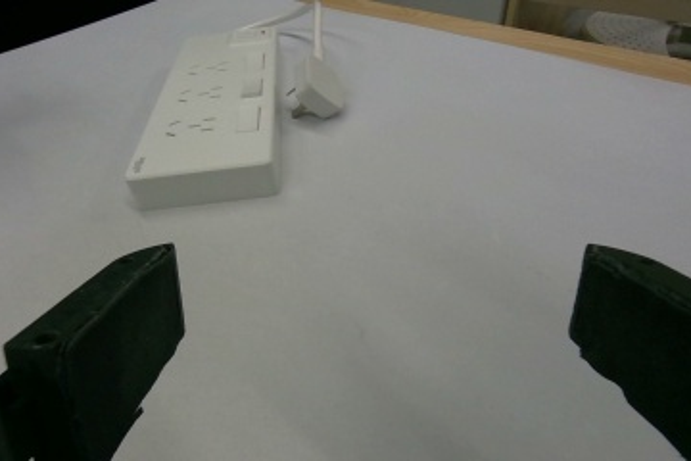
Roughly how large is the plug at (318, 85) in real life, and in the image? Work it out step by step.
Physical size ~ 3.9 cm
Edges: (318, 60), (318, 116)
Size in pixels = 116 - 60 = 56 px
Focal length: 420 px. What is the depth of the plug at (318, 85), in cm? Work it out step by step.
Depth = focal length * physical size / size in pixels = 420 * 3.9 / 56 = 29.2 cm
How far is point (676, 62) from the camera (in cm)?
34.8
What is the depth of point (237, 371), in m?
0.173
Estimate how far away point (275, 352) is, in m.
0.178
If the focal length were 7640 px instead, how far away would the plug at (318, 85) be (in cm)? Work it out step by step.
Depth = focal length * physical size / size in pixels = 7640 * 3.9 / 56 = 532.1 cm
